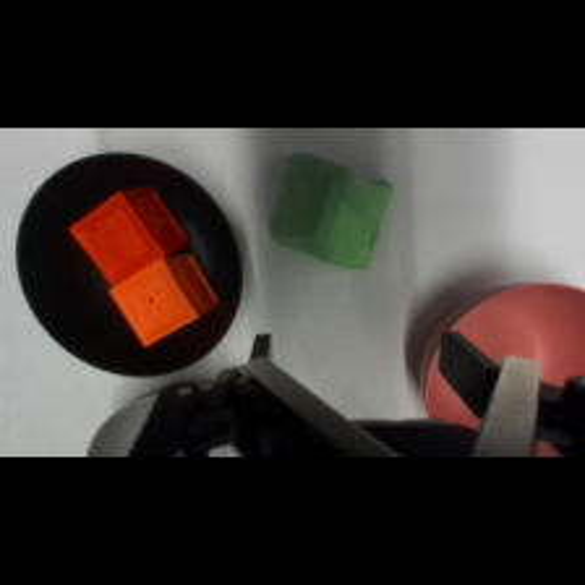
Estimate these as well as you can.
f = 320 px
Does the orange block at (x=131, y=231) fit in 36 mm of space side to side?
=> No.
Depth of the small dark bowl from the viewer in mm?
=> Approximately 266 mm.
i need the depth for the orange block at (x=131, y=231)
Report lengths in mm.
=> Approximately 240 mm.
